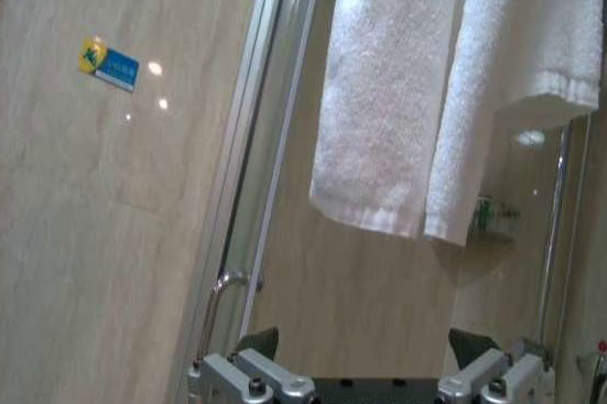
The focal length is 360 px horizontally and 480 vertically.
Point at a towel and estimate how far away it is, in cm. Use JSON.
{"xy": [422, 87], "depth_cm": 29.8}
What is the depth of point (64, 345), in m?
0.827
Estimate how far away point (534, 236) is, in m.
1.032
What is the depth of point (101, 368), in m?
0.855
